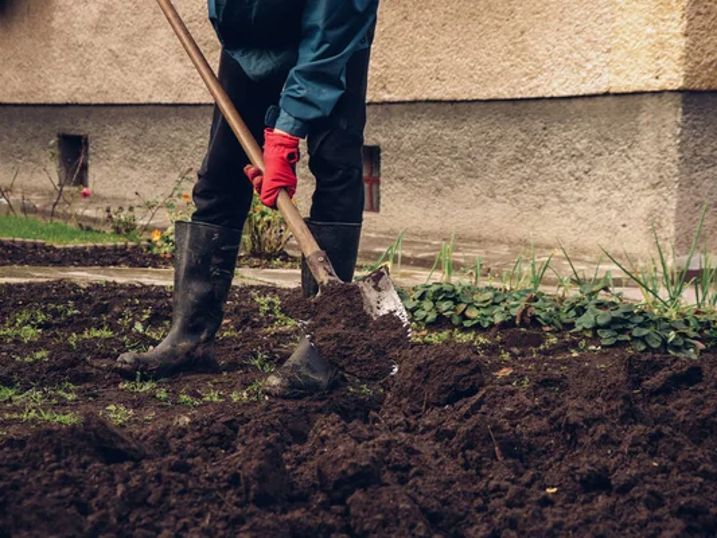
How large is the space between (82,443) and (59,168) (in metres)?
8.56

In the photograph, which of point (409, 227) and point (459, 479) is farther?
point (409, 227)

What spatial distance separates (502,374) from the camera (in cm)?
340

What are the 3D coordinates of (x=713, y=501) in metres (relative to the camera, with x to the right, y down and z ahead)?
(0.71, 0.47, 2.25)

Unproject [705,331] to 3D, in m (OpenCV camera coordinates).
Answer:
(1.20, 0.22, 3.87)

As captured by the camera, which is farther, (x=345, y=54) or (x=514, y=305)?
(x=514, y=305)

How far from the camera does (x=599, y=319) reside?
3.93 m

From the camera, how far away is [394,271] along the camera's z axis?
5904 mm

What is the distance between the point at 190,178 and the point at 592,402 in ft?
21.0

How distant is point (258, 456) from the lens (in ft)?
7.22

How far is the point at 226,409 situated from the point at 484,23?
4.43m

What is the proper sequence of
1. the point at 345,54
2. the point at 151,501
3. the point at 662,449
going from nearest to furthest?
the point at 151,501, the point at 662,449, the point at 345,54

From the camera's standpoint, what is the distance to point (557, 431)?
2.62 metres

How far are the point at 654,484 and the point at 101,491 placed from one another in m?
1.11

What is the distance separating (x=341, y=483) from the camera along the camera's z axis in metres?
2.19

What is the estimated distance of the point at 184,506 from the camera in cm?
210

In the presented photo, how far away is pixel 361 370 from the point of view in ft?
9.68

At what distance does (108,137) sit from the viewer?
9.76 m

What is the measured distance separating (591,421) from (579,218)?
12.9 ft

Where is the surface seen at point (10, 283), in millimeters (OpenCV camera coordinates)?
(-1544, 63, 4939)

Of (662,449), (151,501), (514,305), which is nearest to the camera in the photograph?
(151,501)

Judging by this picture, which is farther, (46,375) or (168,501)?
(46,375)

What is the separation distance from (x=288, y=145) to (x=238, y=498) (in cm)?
131
